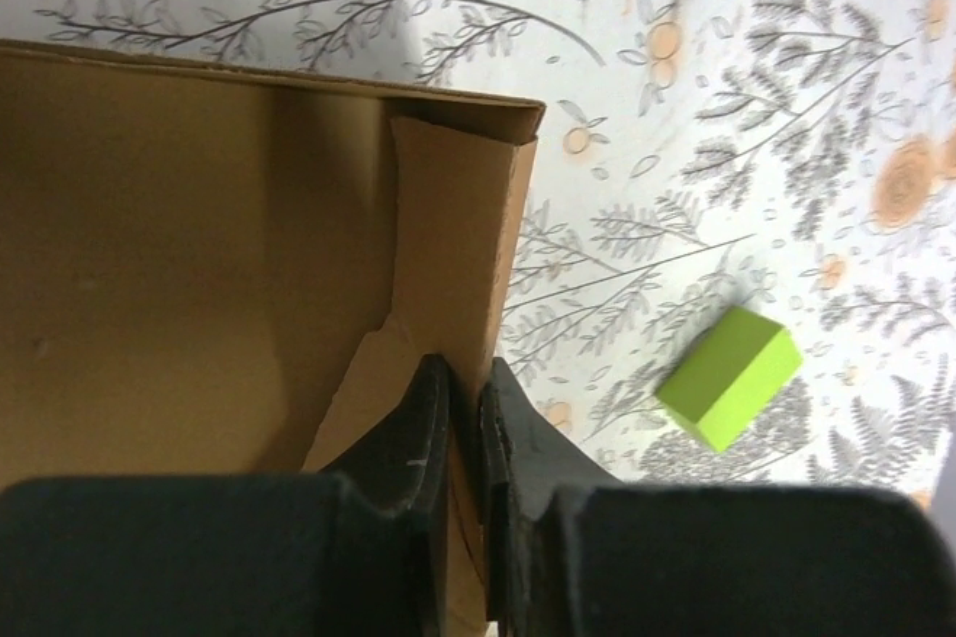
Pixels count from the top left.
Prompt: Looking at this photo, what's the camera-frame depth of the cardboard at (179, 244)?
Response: About 15.0 centimeters.

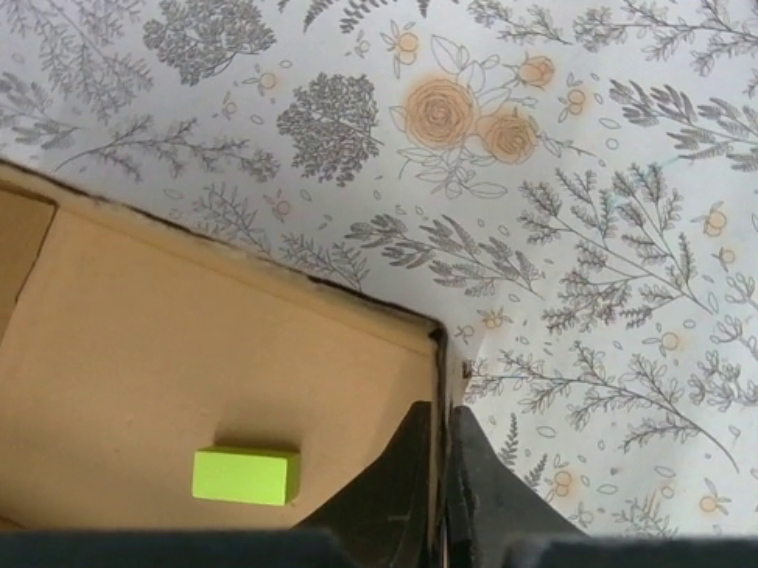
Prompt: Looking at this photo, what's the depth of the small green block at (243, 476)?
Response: About 35.0 centimeters.

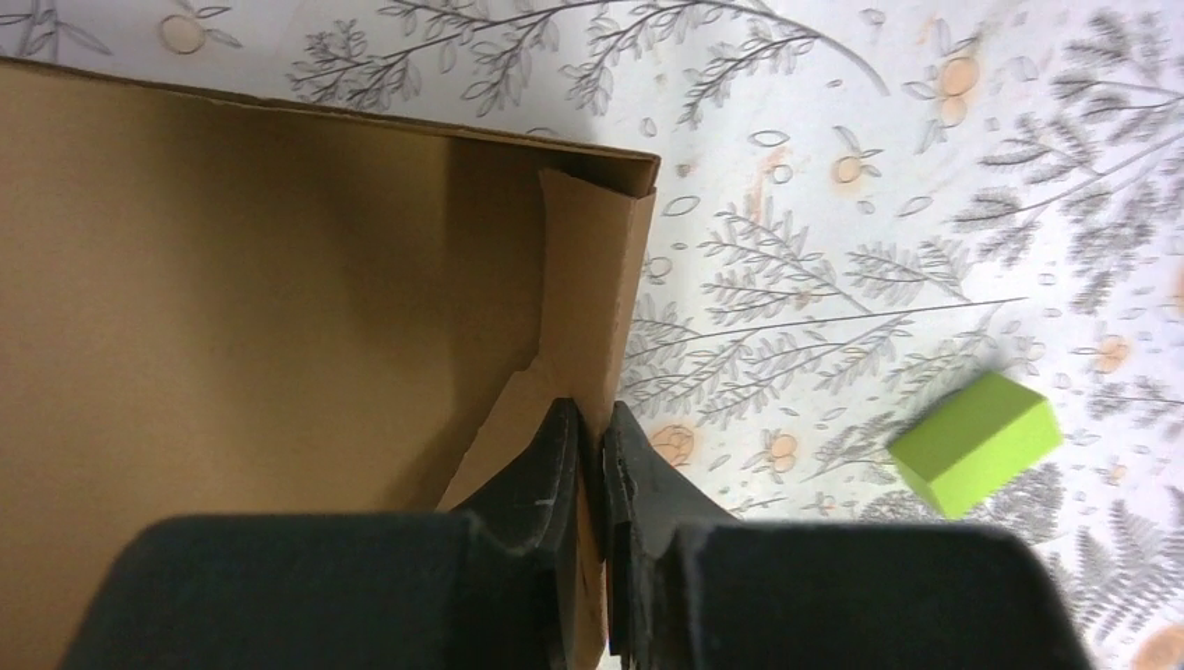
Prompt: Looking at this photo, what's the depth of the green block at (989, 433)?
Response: About 21.0 centimeters.

